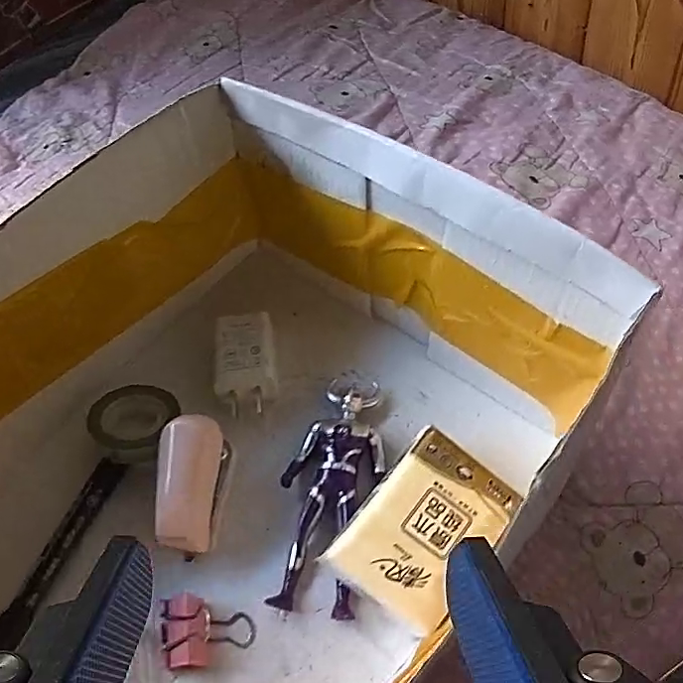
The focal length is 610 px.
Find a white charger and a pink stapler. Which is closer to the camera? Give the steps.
White charger: at (244, 352), depth: about 30.6 cm
Pink stapler: at (190, 481), depth: about 25.8 cm
Compare the depths: 25.8 < 30.6
Answer: pink stapler
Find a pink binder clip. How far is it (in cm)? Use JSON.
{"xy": [190, 630], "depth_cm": 24.8}
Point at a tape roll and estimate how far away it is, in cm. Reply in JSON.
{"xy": [130, 417], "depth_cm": 30.2}
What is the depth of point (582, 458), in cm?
27.7
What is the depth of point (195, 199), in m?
0.307
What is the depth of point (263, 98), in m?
0.257
